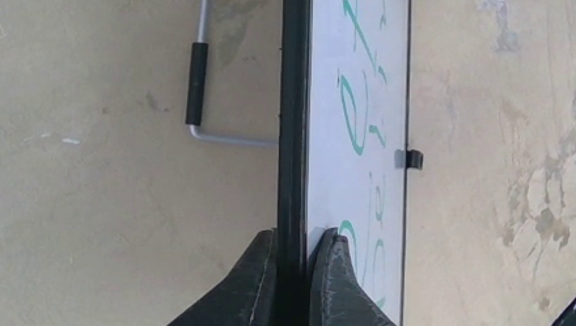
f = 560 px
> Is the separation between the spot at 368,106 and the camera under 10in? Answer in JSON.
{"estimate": true}
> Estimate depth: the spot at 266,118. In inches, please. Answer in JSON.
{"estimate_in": 15.3}
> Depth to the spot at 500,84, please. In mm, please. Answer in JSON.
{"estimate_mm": 468}
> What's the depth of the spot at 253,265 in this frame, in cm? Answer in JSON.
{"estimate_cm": 11.8}
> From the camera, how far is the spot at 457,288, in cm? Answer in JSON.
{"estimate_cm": 46.3}
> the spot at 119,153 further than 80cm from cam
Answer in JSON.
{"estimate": false}
